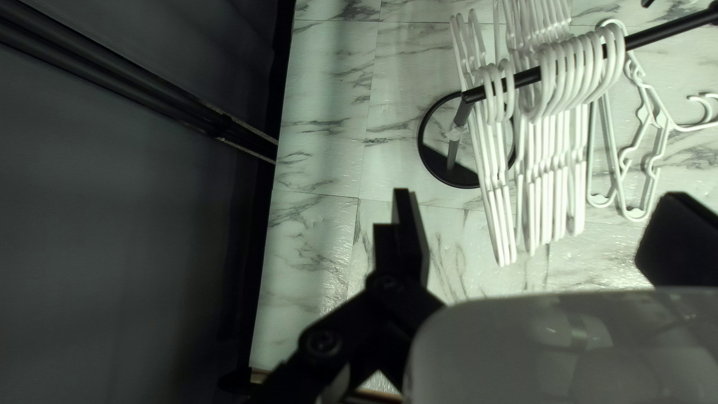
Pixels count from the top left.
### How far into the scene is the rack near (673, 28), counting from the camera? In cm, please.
29.3 cm

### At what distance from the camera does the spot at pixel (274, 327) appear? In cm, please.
70.3 cm

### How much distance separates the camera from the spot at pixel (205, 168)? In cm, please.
72.2 cm

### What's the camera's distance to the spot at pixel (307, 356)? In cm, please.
9.6 cm

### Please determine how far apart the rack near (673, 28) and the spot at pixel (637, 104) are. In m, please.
0.382 m

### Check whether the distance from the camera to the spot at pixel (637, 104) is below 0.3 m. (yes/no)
No

